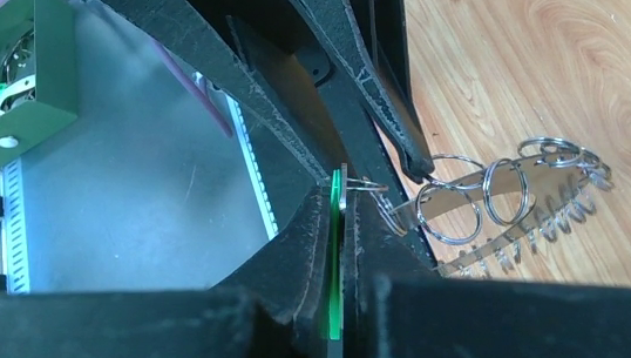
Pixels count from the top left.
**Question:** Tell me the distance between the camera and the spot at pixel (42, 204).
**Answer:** Roughly 0.644 metres

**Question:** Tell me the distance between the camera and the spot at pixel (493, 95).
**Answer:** Roughly 0.385 metres

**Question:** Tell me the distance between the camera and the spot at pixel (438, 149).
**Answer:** Roughly 0.401 metres

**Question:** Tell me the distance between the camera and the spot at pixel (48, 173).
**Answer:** Roughly 0.654 metres

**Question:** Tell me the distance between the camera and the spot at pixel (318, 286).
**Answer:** Roughly 0.079 metres

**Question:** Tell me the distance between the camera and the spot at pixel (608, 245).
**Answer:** Roughly 0.328 metres

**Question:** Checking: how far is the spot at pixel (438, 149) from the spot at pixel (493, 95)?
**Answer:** Roughly 0.060 metres

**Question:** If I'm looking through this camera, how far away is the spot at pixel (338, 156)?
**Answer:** Roughly 0.176 metres

